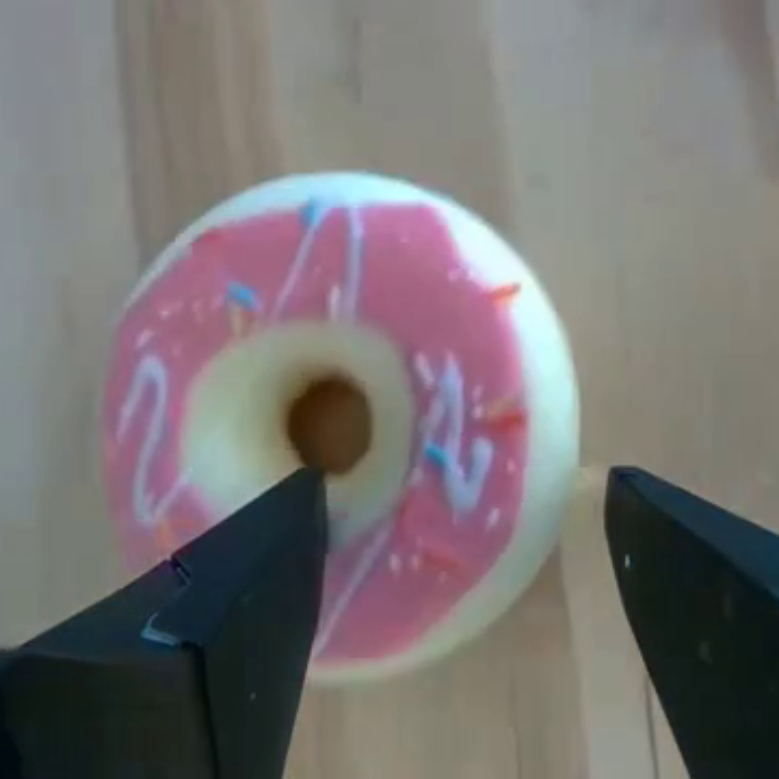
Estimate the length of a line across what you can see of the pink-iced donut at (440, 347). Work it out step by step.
Physical size ≈ 7.9 cm
Edge pixels: (146, 276), (548, 555)
Size in pixels = √((548 - 146)² + (555 - 276)²) = 489 px
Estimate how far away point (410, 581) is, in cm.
10.4
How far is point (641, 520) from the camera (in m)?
0.094
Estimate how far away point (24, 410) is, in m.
0.151
